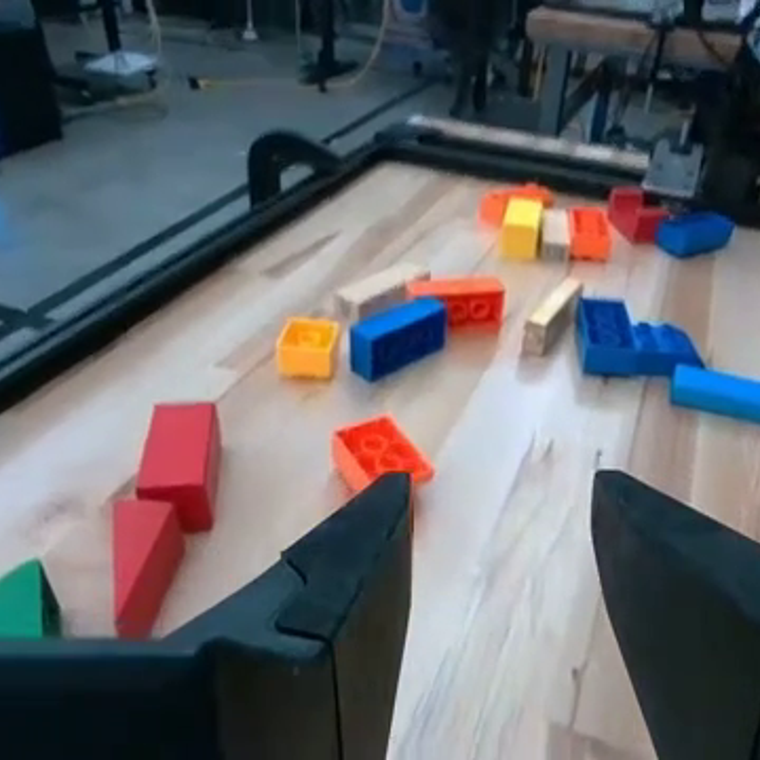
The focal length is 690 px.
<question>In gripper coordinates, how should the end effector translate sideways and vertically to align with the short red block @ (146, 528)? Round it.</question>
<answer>To center the short red block @ (146, 528) on the tool axis, the gripper moves 13 cm to the left and 9 cm down.</answer>
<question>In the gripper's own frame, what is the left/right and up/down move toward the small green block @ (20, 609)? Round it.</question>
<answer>Correction is 16 cm to the left and 10 cm down.</answer>
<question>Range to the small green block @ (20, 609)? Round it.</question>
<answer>I'd estimate 24 cm.</answer>
